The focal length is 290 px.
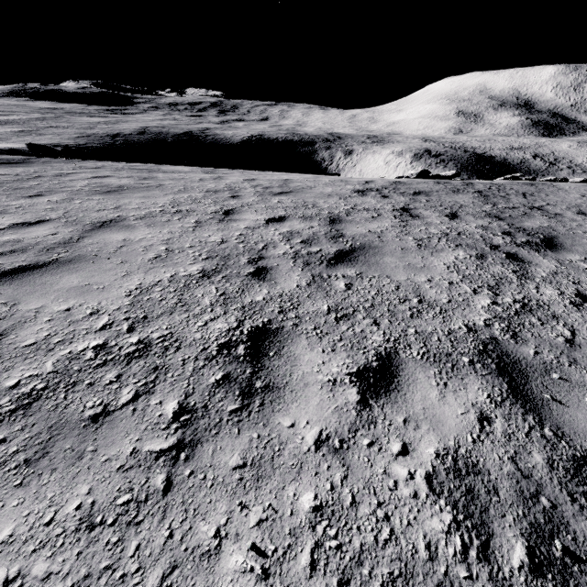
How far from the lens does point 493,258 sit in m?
4.66

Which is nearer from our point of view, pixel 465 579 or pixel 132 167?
pixel 465 579

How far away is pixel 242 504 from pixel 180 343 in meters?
1.41

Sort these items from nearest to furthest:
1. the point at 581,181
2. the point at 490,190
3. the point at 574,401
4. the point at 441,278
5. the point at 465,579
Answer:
the point at 465,579, the point at 574,401, the point at 441,278, the point at 490,190, the point at 581,181

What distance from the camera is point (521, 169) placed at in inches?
2940

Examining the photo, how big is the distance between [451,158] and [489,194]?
78.7 metres

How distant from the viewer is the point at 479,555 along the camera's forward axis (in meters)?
1.41

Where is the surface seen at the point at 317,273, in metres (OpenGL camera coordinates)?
(0.32, 0.26, -3.83)

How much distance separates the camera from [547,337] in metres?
2.94

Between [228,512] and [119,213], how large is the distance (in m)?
5.64

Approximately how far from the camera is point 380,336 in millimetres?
2795

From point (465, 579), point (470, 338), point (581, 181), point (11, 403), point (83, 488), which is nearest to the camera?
point (465, 579)

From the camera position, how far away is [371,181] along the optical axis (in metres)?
10.2

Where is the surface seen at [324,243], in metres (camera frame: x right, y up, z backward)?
(0.50, 0.81, -4.78)

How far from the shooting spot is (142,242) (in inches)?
173

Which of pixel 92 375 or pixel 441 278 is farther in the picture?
pixel 441 278

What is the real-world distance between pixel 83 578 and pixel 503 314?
3922 mm

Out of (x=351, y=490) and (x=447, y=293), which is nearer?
(x=351, y=490)

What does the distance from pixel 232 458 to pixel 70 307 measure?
2335 millimetres

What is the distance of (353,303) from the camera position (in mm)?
3271

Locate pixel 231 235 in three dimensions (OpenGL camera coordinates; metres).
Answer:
(-1.03, 0.97, -4.87)

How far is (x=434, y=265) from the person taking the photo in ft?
14.0

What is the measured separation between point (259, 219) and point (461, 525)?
516cm
